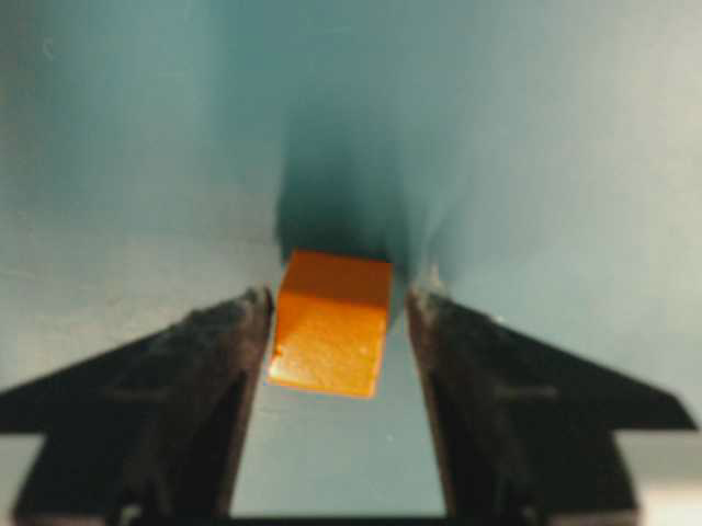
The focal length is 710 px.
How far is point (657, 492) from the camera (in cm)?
7.8
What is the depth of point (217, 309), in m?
0.129
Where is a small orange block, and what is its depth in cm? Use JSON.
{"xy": [332, 296], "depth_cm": 15.2}
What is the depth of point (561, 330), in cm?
17.7
